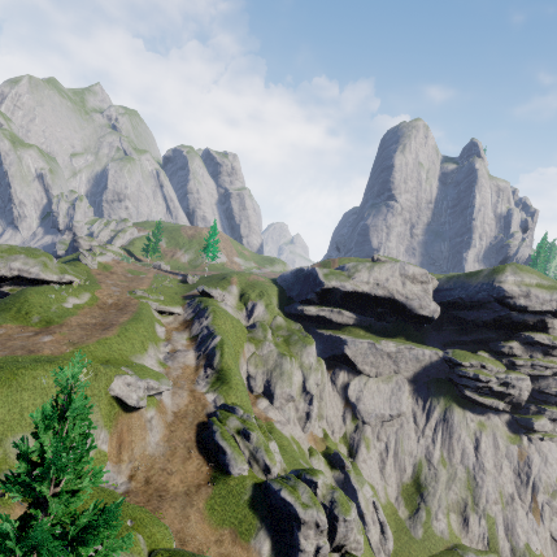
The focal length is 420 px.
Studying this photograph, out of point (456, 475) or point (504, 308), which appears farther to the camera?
point (504, 308)

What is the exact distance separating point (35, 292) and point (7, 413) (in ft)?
73.5

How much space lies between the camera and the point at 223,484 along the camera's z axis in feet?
105

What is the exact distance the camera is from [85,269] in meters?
64.5

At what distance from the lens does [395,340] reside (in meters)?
68.5

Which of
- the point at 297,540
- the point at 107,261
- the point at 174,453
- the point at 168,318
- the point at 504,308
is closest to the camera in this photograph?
the point at 297,540

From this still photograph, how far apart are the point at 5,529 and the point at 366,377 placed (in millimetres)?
62891

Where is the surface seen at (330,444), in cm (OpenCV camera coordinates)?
(714, 2341, 5655)

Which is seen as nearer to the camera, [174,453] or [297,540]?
[297,540]

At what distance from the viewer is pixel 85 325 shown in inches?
1728

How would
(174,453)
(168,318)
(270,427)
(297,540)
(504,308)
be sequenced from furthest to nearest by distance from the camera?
(504,308), (168,318), (270,427), (174,453), (297,540)

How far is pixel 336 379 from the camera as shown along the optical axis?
65.3 meters

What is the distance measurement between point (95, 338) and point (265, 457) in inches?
819

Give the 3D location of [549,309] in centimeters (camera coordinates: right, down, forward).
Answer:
(4021, 514, 6505)

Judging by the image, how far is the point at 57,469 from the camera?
800 cm

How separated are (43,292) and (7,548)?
154 feet

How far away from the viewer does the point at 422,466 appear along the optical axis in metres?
60.2

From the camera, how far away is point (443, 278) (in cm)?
7566

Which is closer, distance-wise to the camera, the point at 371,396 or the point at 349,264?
the point at 371,396

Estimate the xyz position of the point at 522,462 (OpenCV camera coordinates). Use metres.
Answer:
(36.34, 27.94, 62.60)

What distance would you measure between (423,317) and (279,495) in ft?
148

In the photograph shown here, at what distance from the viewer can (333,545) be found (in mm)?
29112

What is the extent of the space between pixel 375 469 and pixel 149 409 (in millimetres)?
38312
